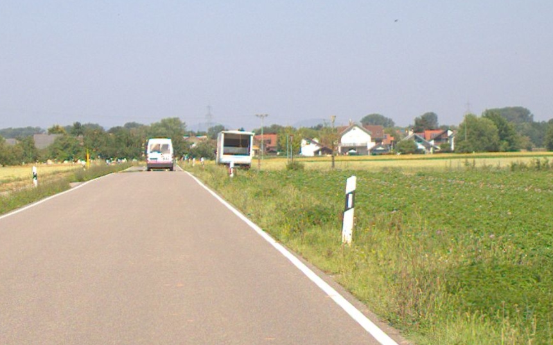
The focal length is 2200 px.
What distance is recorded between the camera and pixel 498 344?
14.9m

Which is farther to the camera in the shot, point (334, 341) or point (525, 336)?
point (334, 341)

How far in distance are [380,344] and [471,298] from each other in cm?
106

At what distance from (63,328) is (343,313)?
9.39ft

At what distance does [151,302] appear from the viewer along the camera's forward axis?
20243 millimetres

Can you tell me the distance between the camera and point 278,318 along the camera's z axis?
18592mm

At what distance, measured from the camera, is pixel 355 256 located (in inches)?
1081

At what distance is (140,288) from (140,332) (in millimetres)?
5136

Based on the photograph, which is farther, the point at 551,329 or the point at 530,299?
the point at 530,299

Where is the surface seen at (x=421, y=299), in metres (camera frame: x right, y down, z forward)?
(1.18, 1.03, 18.00)

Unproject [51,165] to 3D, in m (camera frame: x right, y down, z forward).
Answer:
(-8.17, -0.27, 79.43)

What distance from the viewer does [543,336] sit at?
44.8ft

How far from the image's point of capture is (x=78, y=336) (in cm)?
1670

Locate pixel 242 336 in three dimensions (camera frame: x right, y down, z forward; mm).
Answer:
(-259, 1252, 16922)

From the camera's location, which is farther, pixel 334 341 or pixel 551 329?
pixel 334 341

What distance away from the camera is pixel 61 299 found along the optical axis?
20.6m

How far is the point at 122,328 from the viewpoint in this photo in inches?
686

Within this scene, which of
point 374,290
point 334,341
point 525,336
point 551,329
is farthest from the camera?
point 374,290

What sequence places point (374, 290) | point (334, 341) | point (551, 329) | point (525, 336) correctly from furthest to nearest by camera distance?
point (374, 290) → point (334, 341) → point (551, 329) → point (525, 336)

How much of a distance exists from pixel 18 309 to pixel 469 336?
5.32m

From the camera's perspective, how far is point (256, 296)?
21.2 m

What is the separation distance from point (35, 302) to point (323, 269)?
582cm

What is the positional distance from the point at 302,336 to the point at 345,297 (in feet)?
13.8
